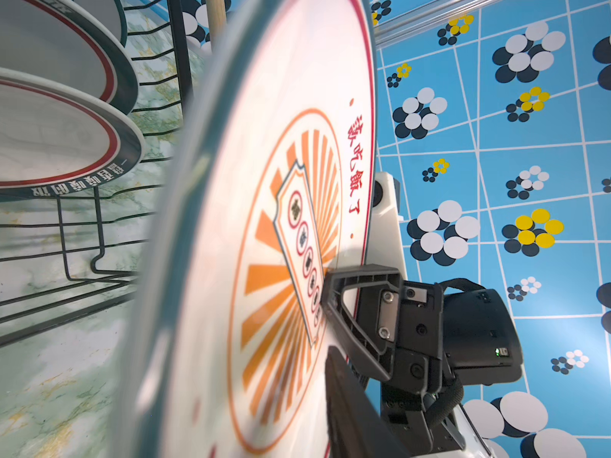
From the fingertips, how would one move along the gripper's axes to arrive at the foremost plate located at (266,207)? 3 millimeters to the left; 59 millimeters up; 2 millimeters back.
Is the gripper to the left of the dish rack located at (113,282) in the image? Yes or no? No.
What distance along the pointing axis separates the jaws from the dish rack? 189 millimeters.
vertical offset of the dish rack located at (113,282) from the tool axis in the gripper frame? 127 millimeters down.
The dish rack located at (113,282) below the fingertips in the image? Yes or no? No.
